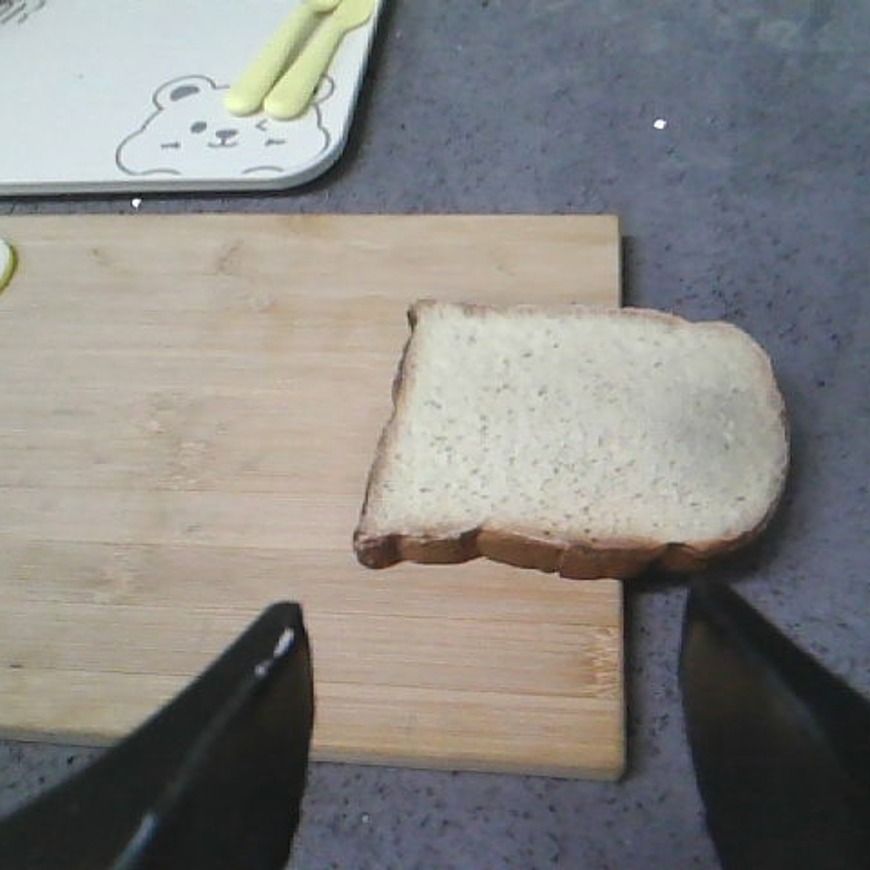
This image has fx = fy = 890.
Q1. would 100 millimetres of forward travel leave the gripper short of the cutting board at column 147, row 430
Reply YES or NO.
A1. YES.

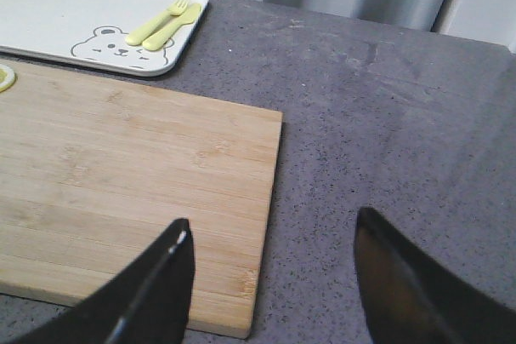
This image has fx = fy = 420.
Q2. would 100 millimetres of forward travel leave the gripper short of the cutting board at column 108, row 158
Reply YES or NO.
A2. YES.

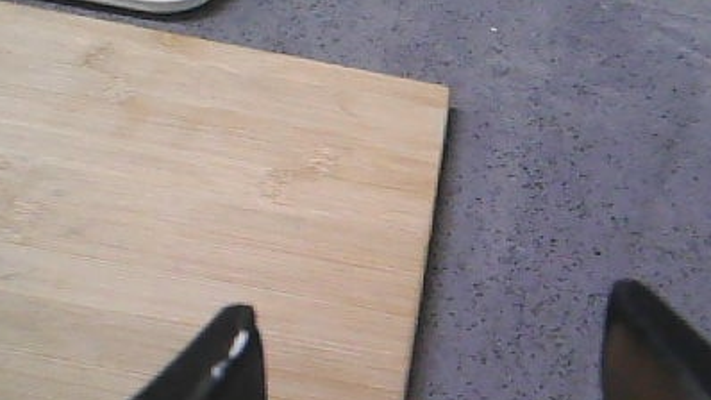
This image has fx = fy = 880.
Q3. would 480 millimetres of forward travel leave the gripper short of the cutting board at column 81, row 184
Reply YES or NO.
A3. NO.

